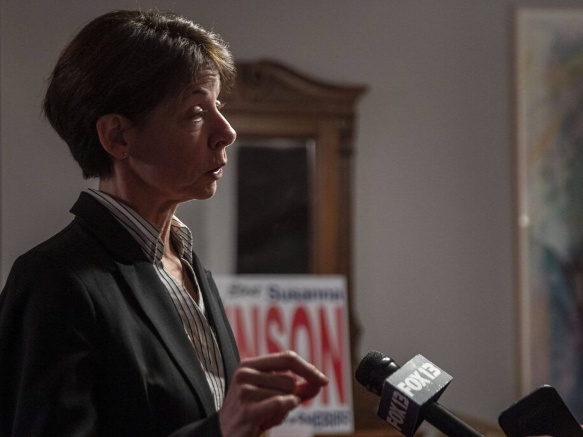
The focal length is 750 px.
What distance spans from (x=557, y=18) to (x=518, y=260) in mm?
1088

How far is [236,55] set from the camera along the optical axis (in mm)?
3110

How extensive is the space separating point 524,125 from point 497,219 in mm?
426

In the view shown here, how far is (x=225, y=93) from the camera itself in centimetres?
125

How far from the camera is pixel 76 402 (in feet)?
2.87

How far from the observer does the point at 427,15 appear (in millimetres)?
3268

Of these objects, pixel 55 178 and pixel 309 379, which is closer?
pixel 309 379

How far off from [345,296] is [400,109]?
0.86 meters

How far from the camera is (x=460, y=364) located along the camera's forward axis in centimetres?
325

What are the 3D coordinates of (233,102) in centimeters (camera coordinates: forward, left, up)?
(304, 24, 47)

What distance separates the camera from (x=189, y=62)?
1.07 meters

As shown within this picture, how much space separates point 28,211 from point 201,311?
2032mm

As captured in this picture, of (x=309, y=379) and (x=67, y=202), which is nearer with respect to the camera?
(x=309, y=379)

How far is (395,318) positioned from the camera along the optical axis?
3.21 meters

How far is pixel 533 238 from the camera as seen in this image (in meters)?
3.27

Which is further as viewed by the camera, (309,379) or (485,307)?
(485,307)

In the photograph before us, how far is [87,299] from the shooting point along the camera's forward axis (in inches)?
36.5

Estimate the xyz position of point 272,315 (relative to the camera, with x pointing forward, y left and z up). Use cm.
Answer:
(289, 7, -37)

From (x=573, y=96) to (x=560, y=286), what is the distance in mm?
843

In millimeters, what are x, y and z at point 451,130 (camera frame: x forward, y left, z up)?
(3273, -700, 386)

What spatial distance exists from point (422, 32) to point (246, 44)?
30.4 inches
